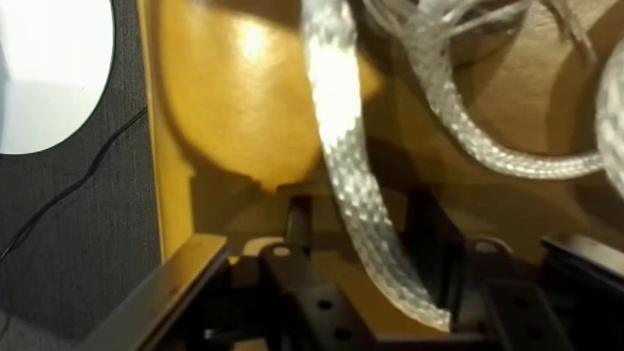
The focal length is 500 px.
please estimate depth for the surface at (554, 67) 0.154m
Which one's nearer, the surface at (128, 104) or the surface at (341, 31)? The surface at (341, 31)
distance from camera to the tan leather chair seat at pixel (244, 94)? 0.165m
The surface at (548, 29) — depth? 0.151m
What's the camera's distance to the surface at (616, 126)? 0.146m
